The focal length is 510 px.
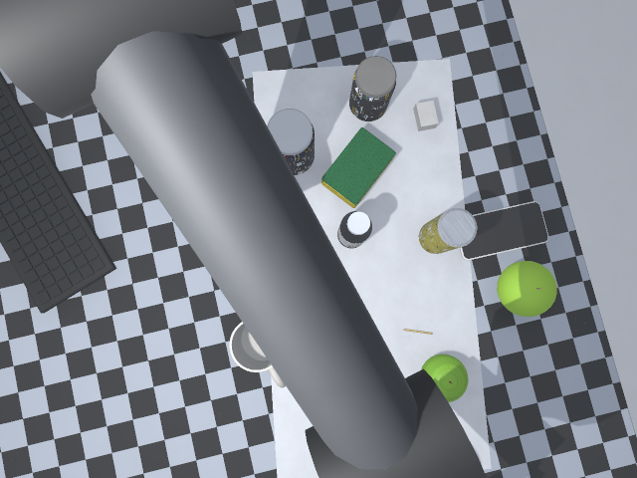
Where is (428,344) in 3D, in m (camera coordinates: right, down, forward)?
(0.171, 0.164, 0.800)

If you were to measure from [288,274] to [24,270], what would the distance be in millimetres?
707

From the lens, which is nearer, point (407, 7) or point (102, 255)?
point (102, 255)

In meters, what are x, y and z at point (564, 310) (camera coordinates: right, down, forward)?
(0.387, 0.112, 0.807)

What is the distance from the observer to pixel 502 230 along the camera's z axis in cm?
81.1

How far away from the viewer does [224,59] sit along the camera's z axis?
217 mm

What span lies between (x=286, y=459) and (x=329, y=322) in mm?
609

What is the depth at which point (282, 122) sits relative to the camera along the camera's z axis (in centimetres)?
70.1

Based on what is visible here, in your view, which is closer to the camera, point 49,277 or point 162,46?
point 162,46

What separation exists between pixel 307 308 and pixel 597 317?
0.721 metres

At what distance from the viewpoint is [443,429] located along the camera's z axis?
0.960 feet

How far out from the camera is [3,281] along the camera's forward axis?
80.5cm

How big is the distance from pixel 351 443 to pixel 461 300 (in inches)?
22.26

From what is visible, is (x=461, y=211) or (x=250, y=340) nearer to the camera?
(x=461, y=211)

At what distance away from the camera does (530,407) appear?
2.598 ft

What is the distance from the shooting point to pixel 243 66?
84.4cm

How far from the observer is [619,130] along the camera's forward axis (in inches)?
59.29
